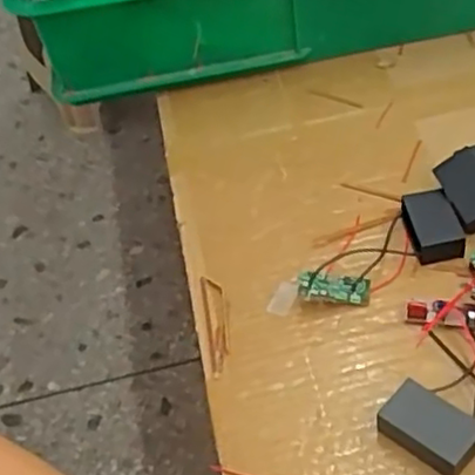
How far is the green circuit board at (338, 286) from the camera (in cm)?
45.2
